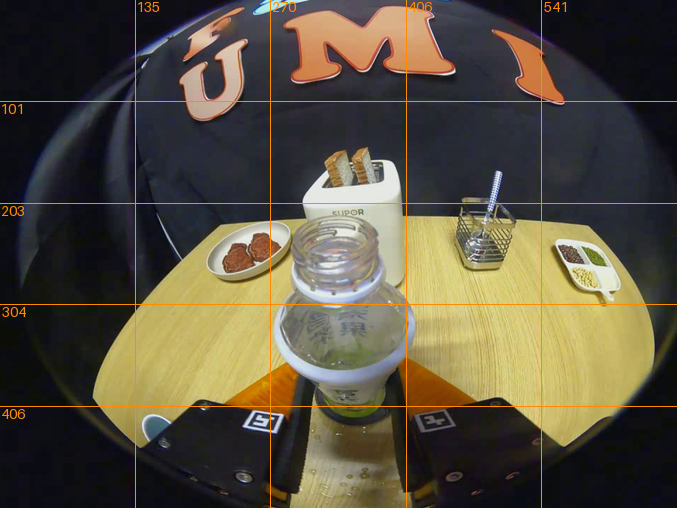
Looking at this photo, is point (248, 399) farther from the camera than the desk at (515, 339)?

no

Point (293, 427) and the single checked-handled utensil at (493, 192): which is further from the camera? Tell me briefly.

Farther: the single checked-handled utensil at (493, 192)

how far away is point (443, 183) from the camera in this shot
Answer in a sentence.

Its depth is about 18.5 inches.

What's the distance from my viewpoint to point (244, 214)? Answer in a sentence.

The depth is 28.3 inches.

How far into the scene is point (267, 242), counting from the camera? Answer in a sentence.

That's 19.1 inches.

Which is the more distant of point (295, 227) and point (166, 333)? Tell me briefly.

Point (295, 227), by depth.

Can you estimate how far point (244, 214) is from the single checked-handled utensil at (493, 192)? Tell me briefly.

Just about 27.7 inches.

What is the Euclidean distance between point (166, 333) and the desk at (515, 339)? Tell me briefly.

Around 23.0 inches, point to point.

